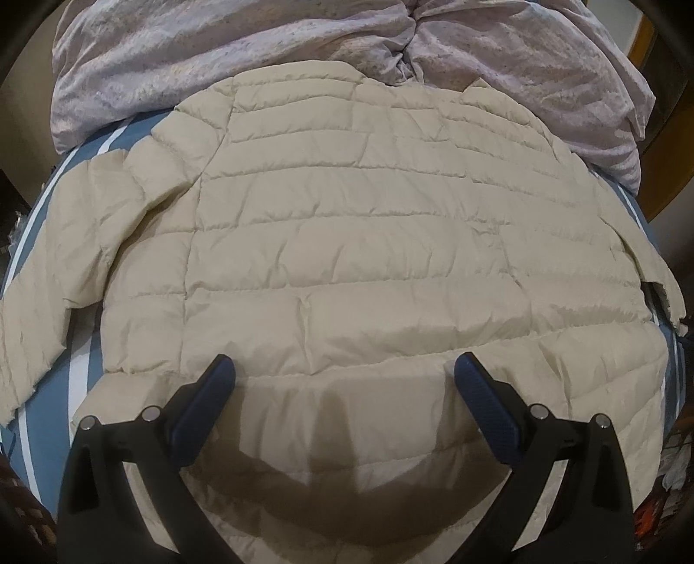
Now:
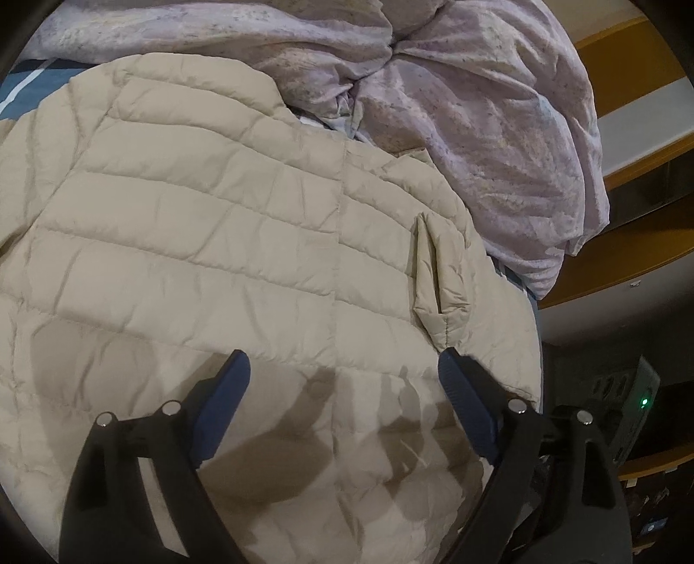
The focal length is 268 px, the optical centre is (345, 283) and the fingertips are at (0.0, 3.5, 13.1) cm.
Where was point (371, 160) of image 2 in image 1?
[447, 95]
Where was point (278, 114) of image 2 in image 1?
[367, 82]
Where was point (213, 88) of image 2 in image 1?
[309, 76]
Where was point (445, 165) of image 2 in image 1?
[501, 86]
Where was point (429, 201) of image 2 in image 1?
[504, 113]
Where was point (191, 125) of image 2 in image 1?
[311, 97]
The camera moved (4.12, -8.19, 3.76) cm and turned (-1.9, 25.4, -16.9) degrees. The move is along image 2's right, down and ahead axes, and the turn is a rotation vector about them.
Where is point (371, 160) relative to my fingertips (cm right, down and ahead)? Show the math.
In image 1: (447, 95)
Lens distortion: too large to triangulate
Depth ≈ 23.7 cm
Right of the camera ≈ 2.5 cm
Down from the camera ≈ -11.8 cm
From the fingertips = (right, down, depth) - fingertips = (2.5, -11.8, 23.7) - (0.0, 3.5, 13.1) = (2.5, -15.3, 10.6) cm
If I closed now, would that point be between the fingertips? no
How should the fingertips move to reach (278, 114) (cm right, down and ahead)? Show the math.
In image 1: (367, 82)
Lens distortion: too large to triangulate
Depth ≈ 18.2 cm
Right of the camera ≈ -5.5 cm
Down from the camera ≈ -13.7 cm
From the fingertips = (right, down, depth) - fingertips = (-5.5, -13.7, 18.2) - (0.0, 3.5, 13.1) = (-5.5, -17.2, 5.1) cm
If I closed now, would that point be between the fingertips? no
